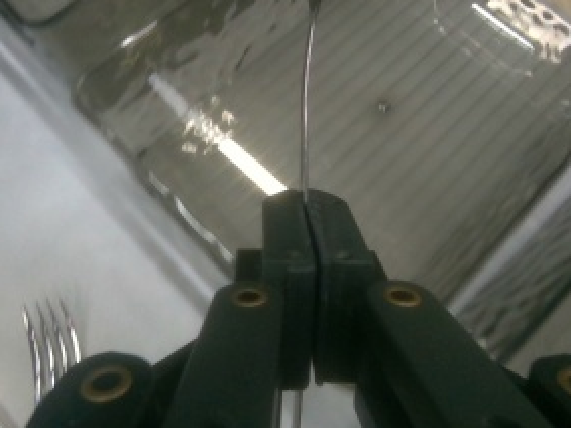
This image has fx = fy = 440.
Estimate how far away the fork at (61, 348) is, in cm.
20.7
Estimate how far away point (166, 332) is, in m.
0.21
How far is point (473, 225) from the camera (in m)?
0.23
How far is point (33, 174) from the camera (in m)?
0.24
